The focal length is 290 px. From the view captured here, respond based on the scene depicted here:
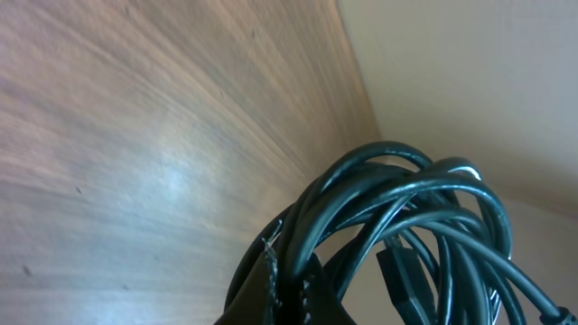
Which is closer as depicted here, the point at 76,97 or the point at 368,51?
the point at 76,97

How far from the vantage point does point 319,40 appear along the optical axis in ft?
1.446

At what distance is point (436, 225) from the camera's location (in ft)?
0.383

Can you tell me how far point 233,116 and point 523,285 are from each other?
11.78 inches

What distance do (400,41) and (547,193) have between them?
556mm

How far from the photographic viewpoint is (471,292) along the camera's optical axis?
4.75 inches

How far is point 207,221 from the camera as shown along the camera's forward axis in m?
0.366

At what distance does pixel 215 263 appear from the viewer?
0.404 metres

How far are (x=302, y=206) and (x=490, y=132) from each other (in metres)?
0.606

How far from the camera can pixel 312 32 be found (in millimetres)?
422

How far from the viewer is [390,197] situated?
10.5 centimetres

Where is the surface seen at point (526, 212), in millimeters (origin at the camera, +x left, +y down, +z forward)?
(-624, 129, 761)

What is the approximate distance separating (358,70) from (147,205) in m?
0.460

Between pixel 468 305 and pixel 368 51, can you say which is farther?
pixel 368 51

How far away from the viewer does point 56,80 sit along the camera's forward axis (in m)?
0.200

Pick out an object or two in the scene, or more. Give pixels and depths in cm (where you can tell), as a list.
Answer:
- pale wall (470, 73): 45.4 cm
- cables (407, 217)

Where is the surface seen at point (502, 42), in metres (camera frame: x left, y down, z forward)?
(-0.277, -0.157, 0.377)

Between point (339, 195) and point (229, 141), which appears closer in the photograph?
point (339, 195)
